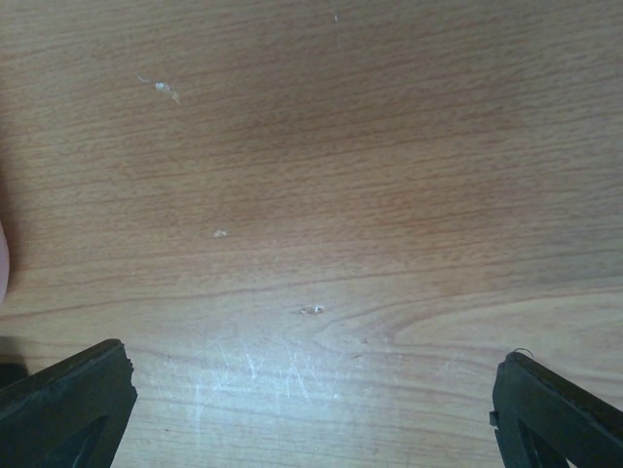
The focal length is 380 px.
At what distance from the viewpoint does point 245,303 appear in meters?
0.13

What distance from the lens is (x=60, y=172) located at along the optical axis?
0.13 m

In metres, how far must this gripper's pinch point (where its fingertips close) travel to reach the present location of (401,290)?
0.04

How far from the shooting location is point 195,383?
0.14 metres

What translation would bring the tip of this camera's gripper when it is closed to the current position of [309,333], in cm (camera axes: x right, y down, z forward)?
(-0.2, 0.0, 3.3)

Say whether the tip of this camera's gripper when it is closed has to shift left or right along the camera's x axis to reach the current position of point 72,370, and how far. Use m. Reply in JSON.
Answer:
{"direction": "left", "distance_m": 0.049}

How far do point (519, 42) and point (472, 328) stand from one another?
0.08 meters

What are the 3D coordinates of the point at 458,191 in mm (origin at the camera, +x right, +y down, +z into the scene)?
(42, -12, 109)

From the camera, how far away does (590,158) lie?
0.10 m

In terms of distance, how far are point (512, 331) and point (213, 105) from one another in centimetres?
11.4

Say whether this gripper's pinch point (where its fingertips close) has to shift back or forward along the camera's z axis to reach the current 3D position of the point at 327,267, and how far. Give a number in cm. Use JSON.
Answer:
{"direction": "forward", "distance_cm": 2.6}

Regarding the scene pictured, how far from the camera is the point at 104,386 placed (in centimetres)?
8.2

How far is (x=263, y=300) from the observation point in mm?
127

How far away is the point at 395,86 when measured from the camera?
0.343ft

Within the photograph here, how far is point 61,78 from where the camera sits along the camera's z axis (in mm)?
118

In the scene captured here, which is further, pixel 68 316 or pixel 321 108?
pixel 68 316

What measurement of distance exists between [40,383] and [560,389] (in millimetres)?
97

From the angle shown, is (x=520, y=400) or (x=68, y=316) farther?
(x=68, y=316)

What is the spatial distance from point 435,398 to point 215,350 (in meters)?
0.08

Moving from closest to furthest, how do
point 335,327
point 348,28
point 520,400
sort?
point 520,400 → point 348,28 → point 335,327

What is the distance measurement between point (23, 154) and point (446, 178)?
137mm

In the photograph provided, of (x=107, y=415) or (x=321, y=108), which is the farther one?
(x=321, y=108)

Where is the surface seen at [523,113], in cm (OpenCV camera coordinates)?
(5.7, -3.2, 10.1)

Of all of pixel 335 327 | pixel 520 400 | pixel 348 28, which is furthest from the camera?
pixel 335 327

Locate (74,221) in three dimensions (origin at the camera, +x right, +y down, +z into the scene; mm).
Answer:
(-82, -4, 130)

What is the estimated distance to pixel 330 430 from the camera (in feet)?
0.45

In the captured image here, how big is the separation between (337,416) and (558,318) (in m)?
0.08
